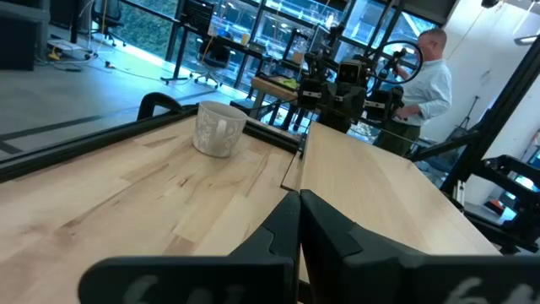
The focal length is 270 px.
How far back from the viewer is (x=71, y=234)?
27.4 centimetres

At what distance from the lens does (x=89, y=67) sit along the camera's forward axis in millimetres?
3127

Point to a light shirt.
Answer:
(422,74)

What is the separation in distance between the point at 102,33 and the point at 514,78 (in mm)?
4583

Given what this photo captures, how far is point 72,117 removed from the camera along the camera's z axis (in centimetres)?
200.6

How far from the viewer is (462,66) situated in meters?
3.642

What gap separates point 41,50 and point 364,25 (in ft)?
12.408

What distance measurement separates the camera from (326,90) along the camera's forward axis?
55.3 cm

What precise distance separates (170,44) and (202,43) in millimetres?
645

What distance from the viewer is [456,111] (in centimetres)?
372.8

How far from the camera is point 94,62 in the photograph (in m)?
3.342

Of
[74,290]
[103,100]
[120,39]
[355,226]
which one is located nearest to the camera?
[355,226]

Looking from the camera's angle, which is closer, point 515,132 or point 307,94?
point 307,94

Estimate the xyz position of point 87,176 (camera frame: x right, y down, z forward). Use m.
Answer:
(-0.248, 0.028, 0.362)

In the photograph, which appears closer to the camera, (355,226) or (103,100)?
(355,226)

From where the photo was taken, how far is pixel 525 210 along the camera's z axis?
77.1cm

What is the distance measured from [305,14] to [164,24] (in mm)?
2024

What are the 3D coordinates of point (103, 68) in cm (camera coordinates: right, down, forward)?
(-206.3, -104.7, 329.6)
